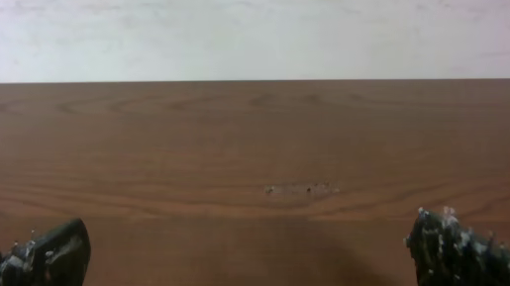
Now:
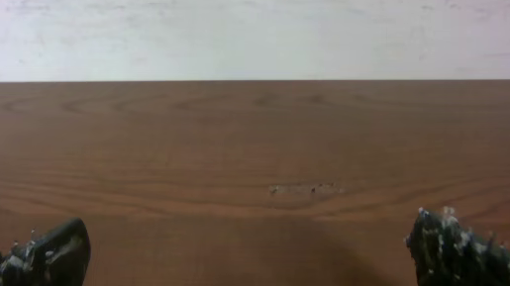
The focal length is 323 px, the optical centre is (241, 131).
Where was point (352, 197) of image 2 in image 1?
[347, 196]
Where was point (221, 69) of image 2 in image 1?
[217, 69]
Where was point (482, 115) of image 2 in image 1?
[477, 114]
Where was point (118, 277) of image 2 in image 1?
[113, 278]
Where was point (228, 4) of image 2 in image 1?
[223, 4]
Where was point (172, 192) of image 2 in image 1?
[168, 193]
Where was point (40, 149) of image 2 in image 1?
[34, 151]
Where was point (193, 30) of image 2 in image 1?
[189, 30]
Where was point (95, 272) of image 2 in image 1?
[90, 274]
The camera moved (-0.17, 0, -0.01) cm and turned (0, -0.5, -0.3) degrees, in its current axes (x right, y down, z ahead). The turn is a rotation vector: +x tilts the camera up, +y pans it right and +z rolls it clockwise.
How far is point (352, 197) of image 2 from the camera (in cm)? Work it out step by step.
Match in image 1: (347, 196)
Lens distortion: small
Without the rotation = (347, 196) rotated by (0, 0.5, 0.3) degrees = (350, 197)
Shift in x = 350 − 352 = -2 px, too small to triangulate
Estimated depth ≈ 33.9 cm
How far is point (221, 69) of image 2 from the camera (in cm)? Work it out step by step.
Match in image 1: (217, 69)
Lens distortion: small
Without the rotation = (217, 69) rotated by (0, 0.5, 0.3) degrees = (220, 69)
Shift in x = 220 − 221 = -1 px, too small to triangulate
Estimated depth ≈ 60.6 cm
